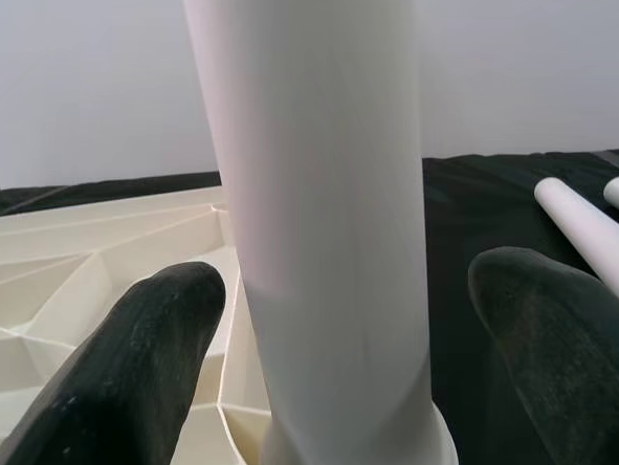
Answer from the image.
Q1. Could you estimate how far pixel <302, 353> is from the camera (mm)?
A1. Approximately 84 millimetres

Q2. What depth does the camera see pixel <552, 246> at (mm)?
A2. Approximately 313 millimetres

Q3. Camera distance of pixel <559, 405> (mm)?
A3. Approximately 69 millimetres

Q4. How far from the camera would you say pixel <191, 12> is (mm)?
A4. Approximately 70 millimetres

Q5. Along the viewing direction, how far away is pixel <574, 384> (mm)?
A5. Approximately 65 millimetres

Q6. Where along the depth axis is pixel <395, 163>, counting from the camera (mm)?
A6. Approximately 75 millimetres

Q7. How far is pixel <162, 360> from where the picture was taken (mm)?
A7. Approximately 70 millimetres

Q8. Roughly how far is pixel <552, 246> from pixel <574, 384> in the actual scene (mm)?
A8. Approximately 286 millimetres

